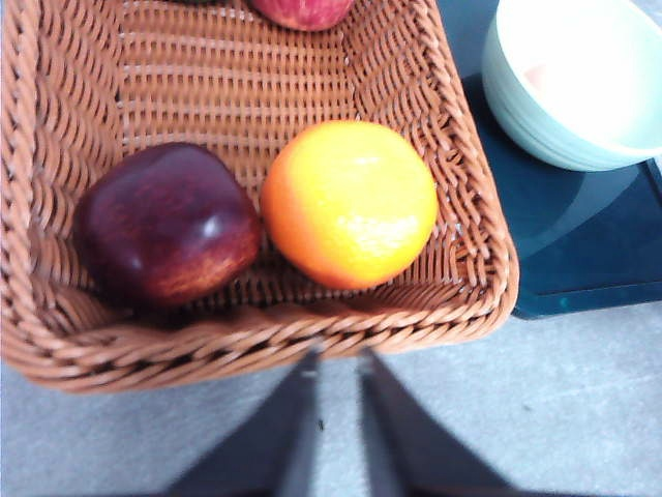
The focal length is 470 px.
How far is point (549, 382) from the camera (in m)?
0.254
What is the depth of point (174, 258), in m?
0.162
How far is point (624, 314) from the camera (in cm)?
28.9
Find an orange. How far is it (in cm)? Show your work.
Pixel: (348, 202)
Opposite edges: (290, 142), (410, 262)
Size in pixels = √((410 − 290)² + (262 − 142)²) = 170 px
Real size ≈ 7.2 cm
Distance = focal length × real size / size in pixels = 470 × 7.2 / 170 = 19.9 cm
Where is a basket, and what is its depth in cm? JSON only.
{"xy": [111, 78], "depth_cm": 23.2}
